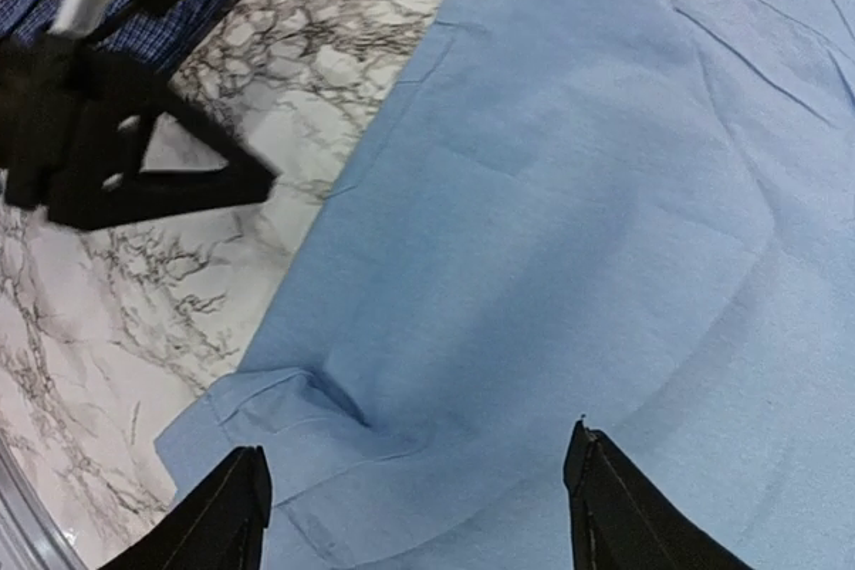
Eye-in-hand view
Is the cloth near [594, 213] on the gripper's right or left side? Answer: right
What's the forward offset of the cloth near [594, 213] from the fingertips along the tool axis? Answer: 14.5 centimetres
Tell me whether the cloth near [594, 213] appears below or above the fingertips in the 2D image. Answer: above
